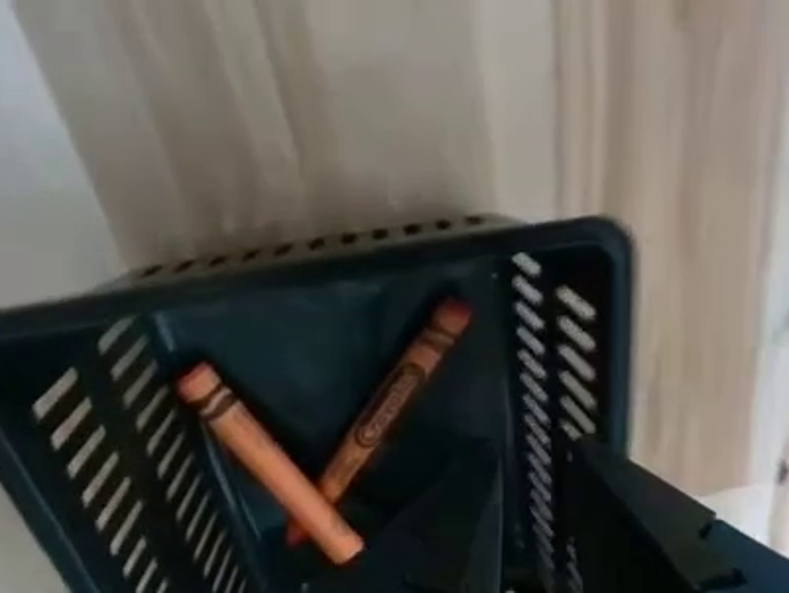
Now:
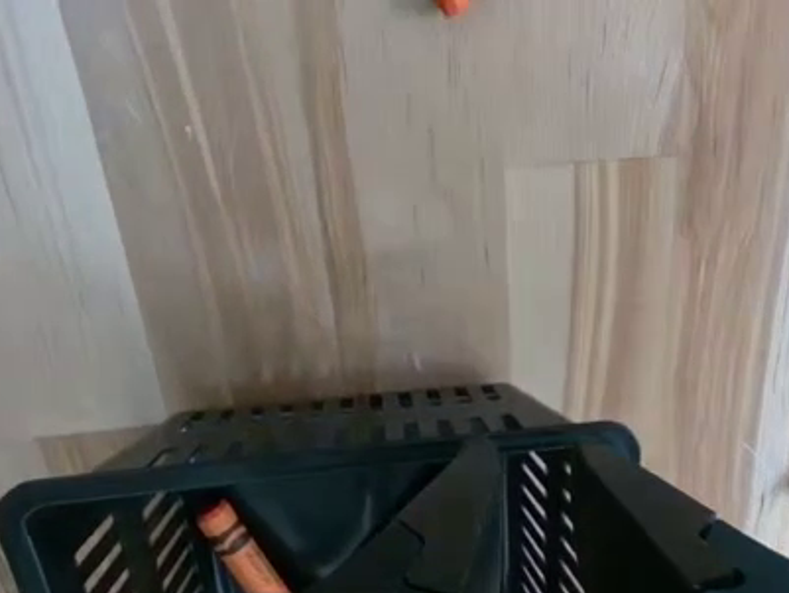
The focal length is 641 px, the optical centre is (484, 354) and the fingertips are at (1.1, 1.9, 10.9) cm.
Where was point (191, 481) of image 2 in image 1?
[146, 308]
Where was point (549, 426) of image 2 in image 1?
[538, 226]
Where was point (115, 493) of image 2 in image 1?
[60, 326]
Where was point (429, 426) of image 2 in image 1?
[407, 241]
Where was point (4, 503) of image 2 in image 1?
out of view
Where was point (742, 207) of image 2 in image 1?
out of view
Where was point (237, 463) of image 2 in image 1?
[195, 286]
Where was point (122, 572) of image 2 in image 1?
[97, 429]
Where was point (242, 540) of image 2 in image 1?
[228, 402]
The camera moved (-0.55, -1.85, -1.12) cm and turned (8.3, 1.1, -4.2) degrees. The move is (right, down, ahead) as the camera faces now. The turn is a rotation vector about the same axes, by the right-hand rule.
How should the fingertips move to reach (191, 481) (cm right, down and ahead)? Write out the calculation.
Same point in image 1: (146, 308)
Lens distortion: small
With the camera's turn undone = (146, 308) rotated by (-8.3, -1.1, 4.2) degrees = (132, 376)
Parallax in y = 376 − 481 = -105 px
Pixels from centre = 376 − 354 = 22 px
Depth = (focal length × move down − pixels from centre × move ahead) / parallax = (641 × (-1.85) − 22 × (-1.12)) / (-105) = (-1185.85 − (-24.64)) / (-105) = -1161.21 / (-105) = 11.1 cm
Right of the camera = (x − centre x) × depth / focal length = (191 − 484) × 11.1 / 641 = -5.1 cm
Down from the camera = (y − centre y) × depth / focal length = (481 − 354) × 11.1 / 641 = 2.2 cm
Offset = (right, down, depth) − fingertips = (-5.1, 2.2, 11.1) − (1.1, 1.9, 10.9) = (-6.2, 0.3, 0.2) cm
Between the fingers? no
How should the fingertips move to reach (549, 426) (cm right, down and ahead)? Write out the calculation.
Same point in image 1: (538, 226)
Lens distortion: small
With the camera's turn undone = (538, 226) rotated by (-8.3, -1.1, 4.2) degrees = (530, 324)
Parallax in y = 324 − 426 = -102 px
Pixels from centre = 324 − 354 = -30 px
Depth = (focal length × move down − pixels from centre × move ahead) / parallax = (641 × (-1.85) − (-30) × (-1.12)) / (-102) = (-1185.85 − 33.6) / (-102) = -1219.45 / (-102) = 12.0 cm
Right of the camera = (x − centre x) × depth / focal length = (549 − 484) × 12.0 / 641 = 1.2 cm
Down from the camera = (y − centre y) × depth / focal length = (426 − 354) × 12.0 / 641 = 1.3 cm
Offset = (right, down, depth) − fingertips = (1.2, 1.3, 12.0) − (1.1, 1.9, 10.9) = (0.1, -0.6, 1.1) cm
Between the fingers? maybe
